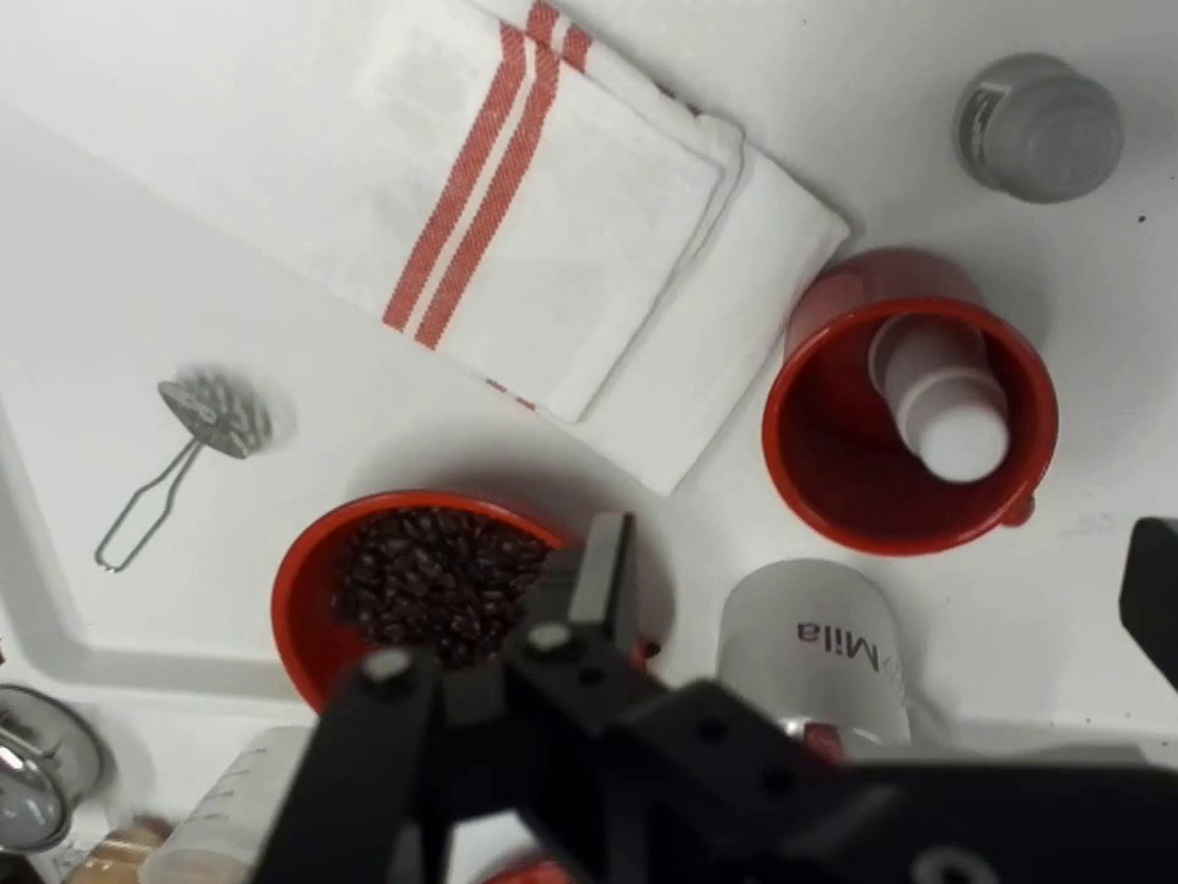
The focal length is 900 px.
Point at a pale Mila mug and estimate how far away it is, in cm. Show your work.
Pixel: (810, 632)
Opposite edges: (718, 652), (900, 652)
Size in pixels = 900 − 718 = 182 px
Real size ≈ 7.8 cm
Distance = focal length × real size ÷ size in pixels = 900 × 7.8 ÷ 182 = 38.6 cm
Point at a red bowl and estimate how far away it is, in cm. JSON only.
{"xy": [311, 615], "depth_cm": 40.5}
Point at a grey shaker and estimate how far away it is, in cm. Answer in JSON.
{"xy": [1044, 130], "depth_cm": 25.3}
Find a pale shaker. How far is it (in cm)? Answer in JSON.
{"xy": [956, 413], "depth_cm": 28.8}
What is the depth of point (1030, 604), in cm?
40.6
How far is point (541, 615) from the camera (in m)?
0.12
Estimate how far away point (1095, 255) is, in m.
0.34
